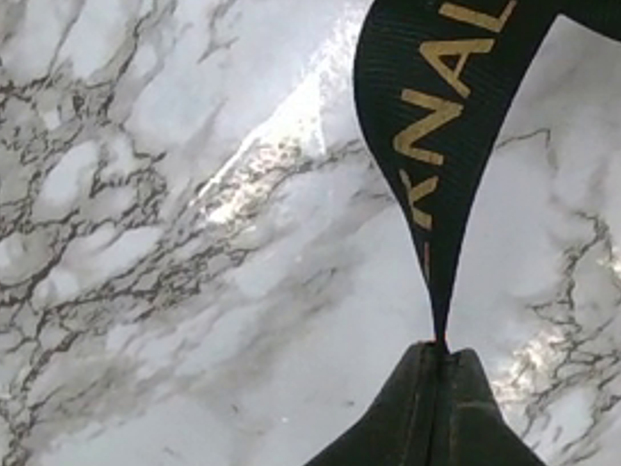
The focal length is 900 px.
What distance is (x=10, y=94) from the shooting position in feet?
0.791

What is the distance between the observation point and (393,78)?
13.6 cm

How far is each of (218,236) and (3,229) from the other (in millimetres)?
57

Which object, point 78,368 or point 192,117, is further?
point 78,368

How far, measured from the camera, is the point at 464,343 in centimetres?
23.8

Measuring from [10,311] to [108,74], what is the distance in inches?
2.84

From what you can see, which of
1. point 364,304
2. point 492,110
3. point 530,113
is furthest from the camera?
point 364,304

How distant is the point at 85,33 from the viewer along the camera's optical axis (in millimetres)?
233

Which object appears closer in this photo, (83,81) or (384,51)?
(384,51)

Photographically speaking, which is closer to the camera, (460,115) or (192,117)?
(460,115)

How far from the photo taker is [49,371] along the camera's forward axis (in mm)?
263

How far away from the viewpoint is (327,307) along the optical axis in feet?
0.795

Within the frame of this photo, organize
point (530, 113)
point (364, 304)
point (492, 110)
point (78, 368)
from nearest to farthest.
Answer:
point (492, 110), point (530, 113), point (364, 304), point (78, 368)

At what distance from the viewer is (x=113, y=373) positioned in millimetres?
259

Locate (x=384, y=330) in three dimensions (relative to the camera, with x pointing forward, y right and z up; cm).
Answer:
(24.1, 2.0, -2.6)

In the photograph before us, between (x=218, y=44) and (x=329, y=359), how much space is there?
8.7 centimetres

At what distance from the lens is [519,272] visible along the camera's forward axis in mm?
230

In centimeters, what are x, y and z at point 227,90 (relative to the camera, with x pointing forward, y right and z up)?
(23.0, -2.0, 3.5)

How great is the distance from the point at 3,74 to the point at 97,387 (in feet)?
0.284

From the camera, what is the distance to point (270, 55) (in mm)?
226

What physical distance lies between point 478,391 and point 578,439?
0.140 m

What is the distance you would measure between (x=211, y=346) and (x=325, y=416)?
37mm

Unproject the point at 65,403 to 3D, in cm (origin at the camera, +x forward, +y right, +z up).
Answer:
(26.5, -6.7, -4.8)
